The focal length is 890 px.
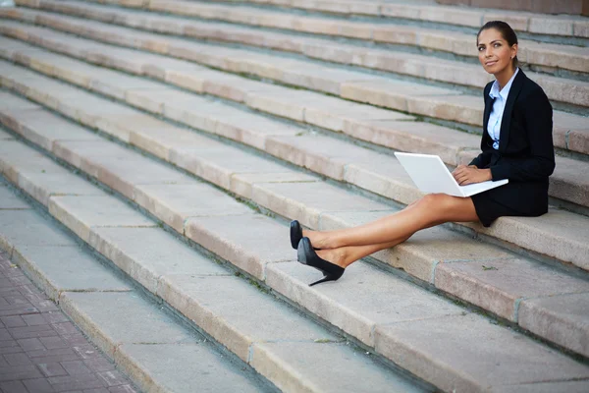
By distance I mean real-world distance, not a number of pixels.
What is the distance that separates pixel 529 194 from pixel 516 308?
0.84 meters

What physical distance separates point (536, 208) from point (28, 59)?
8298 millimetres

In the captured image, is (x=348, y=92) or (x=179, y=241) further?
(x=348, y=92)

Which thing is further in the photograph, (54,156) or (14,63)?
(14,63)

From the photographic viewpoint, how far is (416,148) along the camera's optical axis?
19.4ft

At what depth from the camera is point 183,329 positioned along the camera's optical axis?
4727mm

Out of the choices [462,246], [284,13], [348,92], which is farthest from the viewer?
[284,13]

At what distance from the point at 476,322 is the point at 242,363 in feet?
3.65

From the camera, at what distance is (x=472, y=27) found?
25.8 feet

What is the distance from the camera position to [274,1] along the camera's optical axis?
10484mm

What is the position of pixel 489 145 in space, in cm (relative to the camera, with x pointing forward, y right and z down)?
(467, 102, -26)

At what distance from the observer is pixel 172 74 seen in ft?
29.9

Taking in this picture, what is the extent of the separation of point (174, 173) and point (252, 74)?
2.17 metres

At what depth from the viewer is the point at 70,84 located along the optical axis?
1015 cm

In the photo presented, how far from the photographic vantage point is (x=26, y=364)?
434 cm

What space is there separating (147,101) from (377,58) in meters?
2.23

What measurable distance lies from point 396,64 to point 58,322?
12.8ft

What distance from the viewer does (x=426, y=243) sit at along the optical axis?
4.61 m

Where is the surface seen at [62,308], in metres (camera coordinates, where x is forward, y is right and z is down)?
(5.13, -1.33, 0.65)

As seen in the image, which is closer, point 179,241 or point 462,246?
point 462,246

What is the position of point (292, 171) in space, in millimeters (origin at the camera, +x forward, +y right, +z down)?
(6359, -17, -178)

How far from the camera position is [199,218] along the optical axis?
564 centimetres

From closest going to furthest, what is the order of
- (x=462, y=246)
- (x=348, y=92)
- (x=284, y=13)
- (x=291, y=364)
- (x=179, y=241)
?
(x=291, y=364) < (x=462, y=246) < (x=179, y=241) < (x=348, y=92) < (x=284, y=13)
